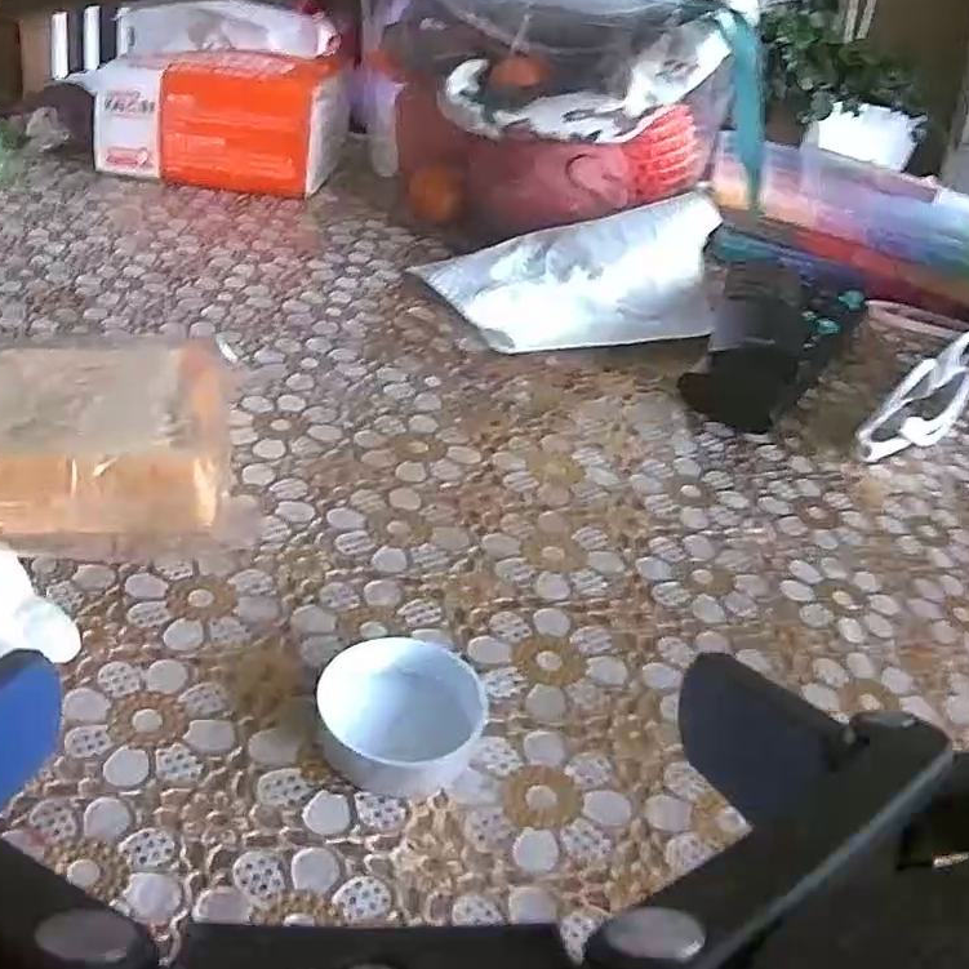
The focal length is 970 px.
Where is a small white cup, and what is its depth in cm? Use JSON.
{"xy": [403, 712], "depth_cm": 22.6}
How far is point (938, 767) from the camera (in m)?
0.075
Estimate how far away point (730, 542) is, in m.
0.302
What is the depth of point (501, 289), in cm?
42.0
